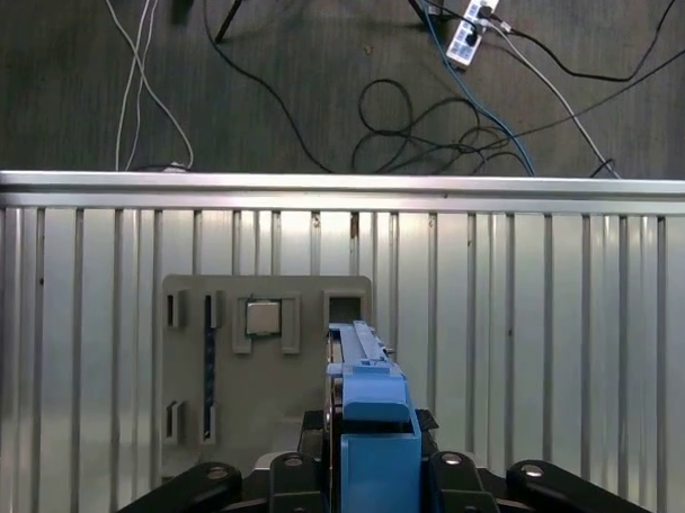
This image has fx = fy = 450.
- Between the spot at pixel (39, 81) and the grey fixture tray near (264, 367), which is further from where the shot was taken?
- the spot at pixel (39, 81)
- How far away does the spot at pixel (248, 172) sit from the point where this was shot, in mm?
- around 1302 millimetres
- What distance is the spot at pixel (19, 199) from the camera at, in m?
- around 0.446 metres
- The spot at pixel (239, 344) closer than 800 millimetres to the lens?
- yes
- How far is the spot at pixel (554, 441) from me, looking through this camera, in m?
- around 0.458 metres
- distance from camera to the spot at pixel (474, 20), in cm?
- around 129.7 centimetres
